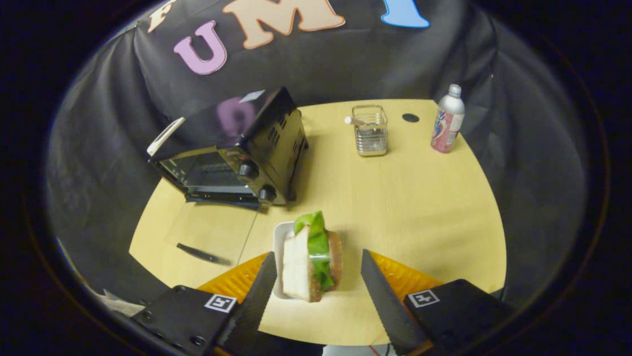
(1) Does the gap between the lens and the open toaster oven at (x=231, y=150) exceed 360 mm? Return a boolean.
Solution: false
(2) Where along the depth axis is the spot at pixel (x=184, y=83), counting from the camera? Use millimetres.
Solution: 595 mm
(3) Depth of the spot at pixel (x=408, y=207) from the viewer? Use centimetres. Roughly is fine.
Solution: 32 cm
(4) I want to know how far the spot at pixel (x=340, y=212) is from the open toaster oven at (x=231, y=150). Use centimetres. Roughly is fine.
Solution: 23 cm
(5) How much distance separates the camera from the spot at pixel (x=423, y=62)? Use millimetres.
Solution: 414 mm
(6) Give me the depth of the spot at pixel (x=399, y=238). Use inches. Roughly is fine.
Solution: 11 in
